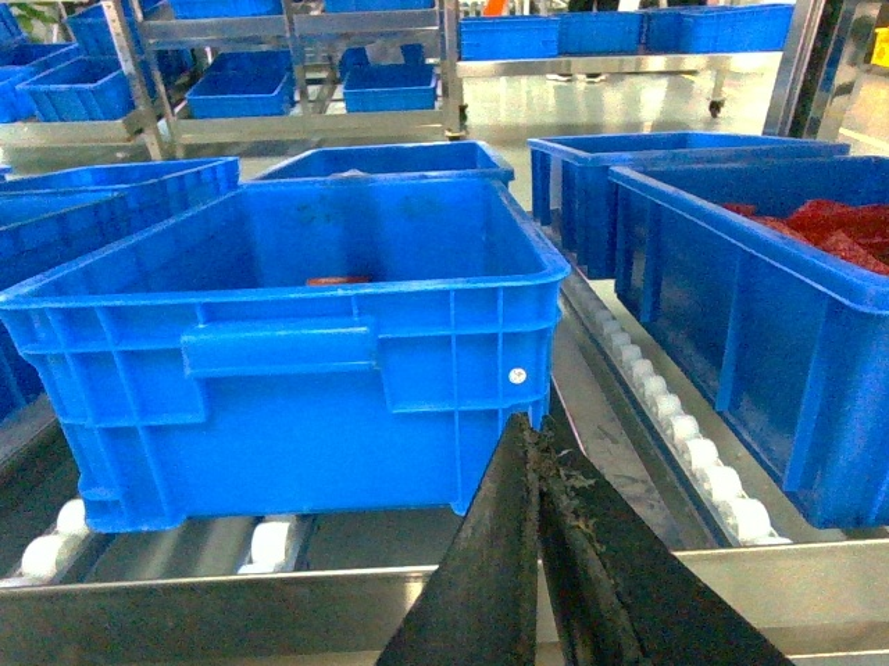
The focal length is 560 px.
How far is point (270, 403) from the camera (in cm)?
31.9
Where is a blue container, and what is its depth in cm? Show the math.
Position in the image: (252, 391)
Opposite edges: (36, 365), (552, 336)
Span in the image = sqrt((552 - 36)^2 + (365 - 336)^2) = 517 px
Real span: about 29.3 cm
Distance from the camera = focal length * real span / span in the image = 560 * 29.3 / 517 = 31.7 cm
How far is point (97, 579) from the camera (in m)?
0.389
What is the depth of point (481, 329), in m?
0.301
